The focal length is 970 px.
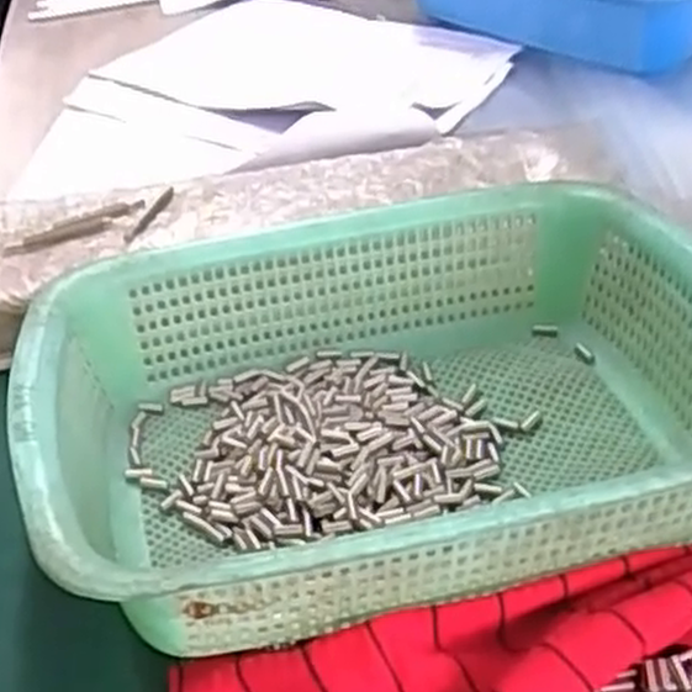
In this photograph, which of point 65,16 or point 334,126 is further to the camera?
point 65,16

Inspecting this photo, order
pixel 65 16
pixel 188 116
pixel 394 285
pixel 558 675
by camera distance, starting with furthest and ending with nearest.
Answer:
pixel 65 16, pixel 188 116, pixel 394 285, pixel 558 675

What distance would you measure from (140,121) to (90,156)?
49 mm

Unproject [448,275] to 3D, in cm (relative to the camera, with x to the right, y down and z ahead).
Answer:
(5.3, -3.5, 50.6)

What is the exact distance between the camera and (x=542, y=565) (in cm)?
35.5

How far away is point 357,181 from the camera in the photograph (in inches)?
23.50

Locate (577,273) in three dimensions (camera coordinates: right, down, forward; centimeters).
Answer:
(11.8, -3.6, 50.2)

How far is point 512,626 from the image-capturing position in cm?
35.6

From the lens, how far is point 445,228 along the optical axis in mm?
494

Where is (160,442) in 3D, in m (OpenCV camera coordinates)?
(-0.089, 0.046, 0.460)

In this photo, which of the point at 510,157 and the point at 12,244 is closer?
the point at 12,244

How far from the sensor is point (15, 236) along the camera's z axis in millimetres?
554

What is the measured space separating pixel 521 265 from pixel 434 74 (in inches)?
13.51

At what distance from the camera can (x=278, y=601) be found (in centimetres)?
33.1

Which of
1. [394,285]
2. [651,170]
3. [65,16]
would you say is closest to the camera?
[394,285]

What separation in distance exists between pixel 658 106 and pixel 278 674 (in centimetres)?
55.6

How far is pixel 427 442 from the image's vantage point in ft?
1.47

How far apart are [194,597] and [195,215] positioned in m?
0.30

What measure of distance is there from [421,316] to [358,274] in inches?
1.68

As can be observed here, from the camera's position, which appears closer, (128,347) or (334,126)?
(128,347)

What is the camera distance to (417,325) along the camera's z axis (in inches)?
20.22

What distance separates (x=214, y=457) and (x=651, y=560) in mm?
196

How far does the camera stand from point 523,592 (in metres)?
0.35
